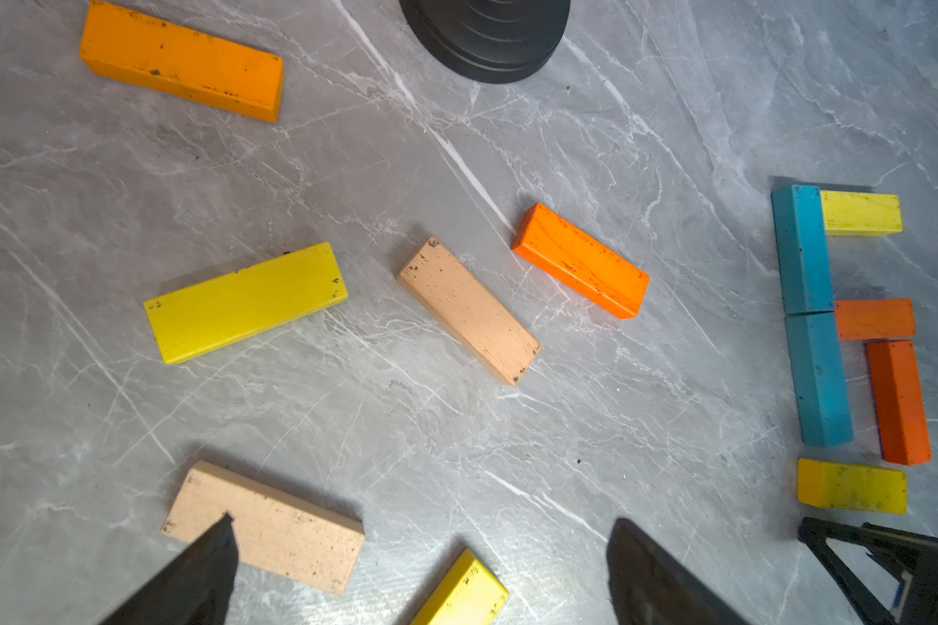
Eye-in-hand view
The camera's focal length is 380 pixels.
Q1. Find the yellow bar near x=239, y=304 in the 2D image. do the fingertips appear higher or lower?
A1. lower

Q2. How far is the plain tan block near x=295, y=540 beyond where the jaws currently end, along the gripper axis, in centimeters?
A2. 5.7 centimeters

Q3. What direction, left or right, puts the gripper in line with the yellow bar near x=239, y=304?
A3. left

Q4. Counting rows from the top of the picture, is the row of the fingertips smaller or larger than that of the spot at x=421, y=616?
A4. smaller

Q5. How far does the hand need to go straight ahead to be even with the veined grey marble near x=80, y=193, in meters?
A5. 0.130 meters

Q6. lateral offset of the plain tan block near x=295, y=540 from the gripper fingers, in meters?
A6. left: 0.062 meters

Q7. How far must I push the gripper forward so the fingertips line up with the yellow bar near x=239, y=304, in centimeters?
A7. 10.7 centimeters

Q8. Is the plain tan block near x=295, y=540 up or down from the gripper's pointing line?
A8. down

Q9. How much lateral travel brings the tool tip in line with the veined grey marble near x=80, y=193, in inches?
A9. left: 6.6 inches

